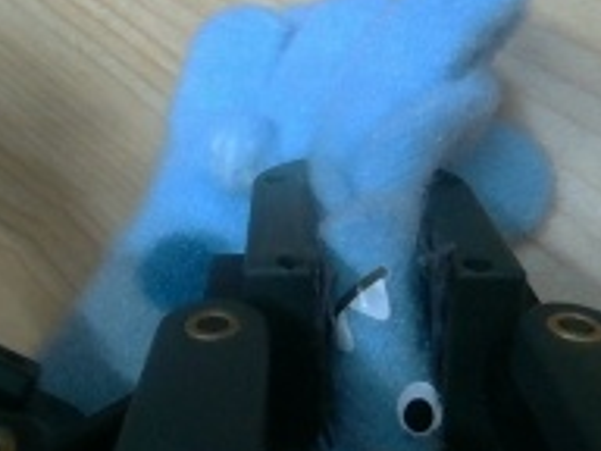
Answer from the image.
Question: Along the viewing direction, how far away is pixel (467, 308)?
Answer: 7.3 cm

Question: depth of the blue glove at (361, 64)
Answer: 8.9 cm

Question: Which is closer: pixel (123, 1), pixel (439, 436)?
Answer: pixel (439, 436)

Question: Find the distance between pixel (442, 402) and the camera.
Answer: 7.7 cm

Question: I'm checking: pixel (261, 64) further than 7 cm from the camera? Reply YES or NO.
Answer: YES

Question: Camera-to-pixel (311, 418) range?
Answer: 7.7 cm

